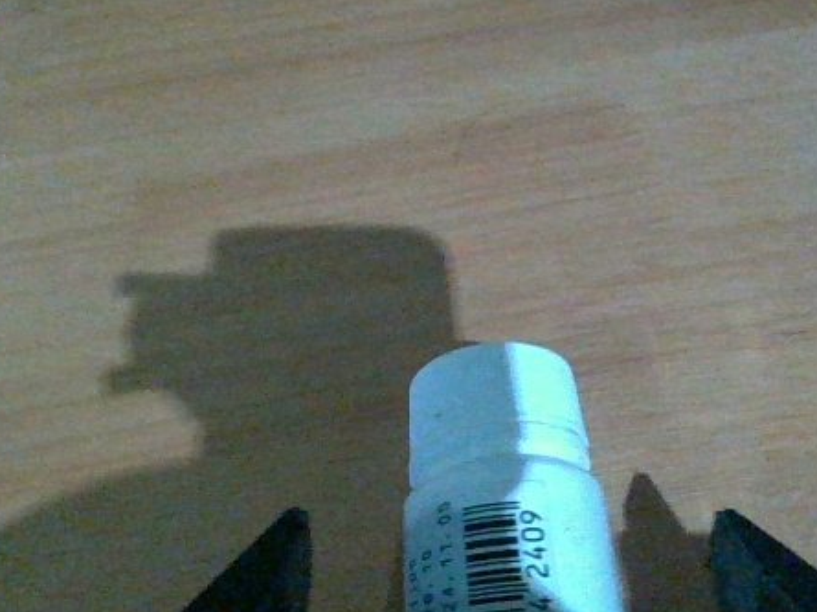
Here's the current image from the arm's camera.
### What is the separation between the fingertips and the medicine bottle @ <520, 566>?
around 8 millimetres

